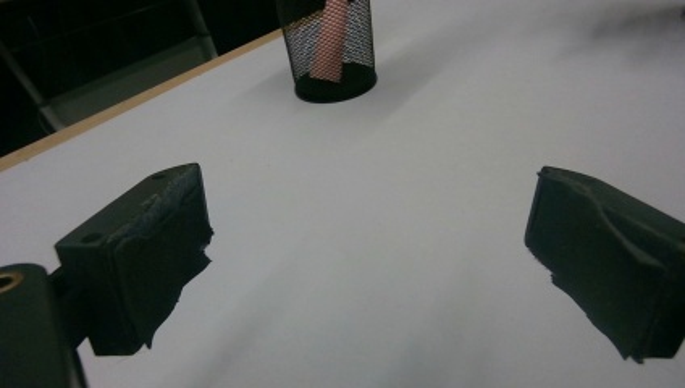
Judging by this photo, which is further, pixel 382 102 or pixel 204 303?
pixel 382 102

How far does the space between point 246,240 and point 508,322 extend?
0.142m

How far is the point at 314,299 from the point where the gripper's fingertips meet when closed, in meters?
0.074

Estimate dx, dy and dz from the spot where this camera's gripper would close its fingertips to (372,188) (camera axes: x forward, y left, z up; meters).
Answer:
(0.112, -0.010, 0.010)

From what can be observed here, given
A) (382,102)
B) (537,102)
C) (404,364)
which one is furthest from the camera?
(382,102)

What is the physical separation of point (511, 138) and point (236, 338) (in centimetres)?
21.5

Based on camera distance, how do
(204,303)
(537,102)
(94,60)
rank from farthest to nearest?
(94,60) > (537,102) > (204,303)

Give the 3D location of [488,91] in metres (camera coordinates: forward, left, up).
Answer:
(0.300, -0.127, 0.088)

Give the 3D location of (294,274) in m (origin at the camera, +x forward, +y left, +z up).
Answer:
(0.181, 0.024, -0.042)

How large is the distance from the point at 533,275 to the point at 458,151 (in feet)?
0.351

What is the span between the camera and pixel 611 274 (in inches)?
2.69

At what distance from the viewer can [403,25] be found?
0.475 metres

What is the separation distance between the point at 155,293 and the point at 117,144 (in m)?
0.317

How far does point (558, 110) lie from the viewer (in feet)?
0.865

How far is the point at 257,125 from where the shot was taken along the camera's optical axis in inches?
12.49

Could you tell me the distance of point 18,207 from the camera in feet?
0.886

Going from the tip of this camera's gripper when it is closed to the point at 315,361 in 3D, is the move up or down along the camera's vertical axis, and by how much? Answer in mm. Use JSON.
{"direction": "down", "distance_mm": 63}

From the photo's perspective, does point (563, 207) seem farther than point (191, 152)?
No

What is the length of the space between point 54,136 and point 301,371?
446 millimetres

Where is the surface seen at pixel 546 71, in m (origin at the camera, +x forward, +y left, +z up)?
(0.314, -0.186, 0.110)

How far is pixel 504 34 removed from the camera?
1.297 ft

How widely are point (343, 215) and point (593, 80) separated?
251mm

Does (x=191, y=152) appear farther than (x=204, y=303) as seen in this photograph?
Yes

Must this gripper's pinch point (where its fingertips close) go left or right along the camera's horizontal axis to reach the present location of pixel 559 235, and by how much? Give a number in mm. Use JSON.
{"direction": "right", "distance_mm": 41}

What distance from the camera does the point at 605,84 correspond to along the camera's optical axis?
28.3 cm

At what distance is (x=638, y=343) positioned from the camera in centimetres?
6.4

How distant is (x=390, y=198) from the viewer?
21.6 cm
